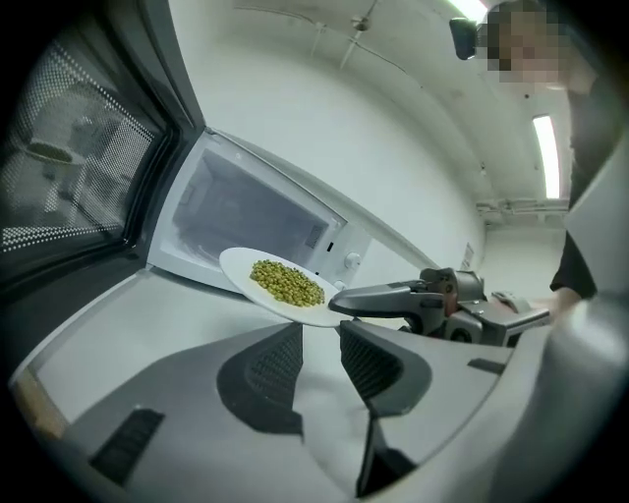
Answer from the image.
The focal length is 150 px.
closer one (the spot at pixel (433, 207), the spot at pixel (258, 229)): the spot at pixel (258, 229)
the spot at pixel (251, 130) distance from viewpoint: 1003 millimeters
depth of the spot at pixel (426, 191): 1521 millimeters
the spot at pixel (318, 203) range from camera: 299 millimeters
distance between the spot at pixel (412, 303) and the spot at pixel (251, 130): 1539 millimeters
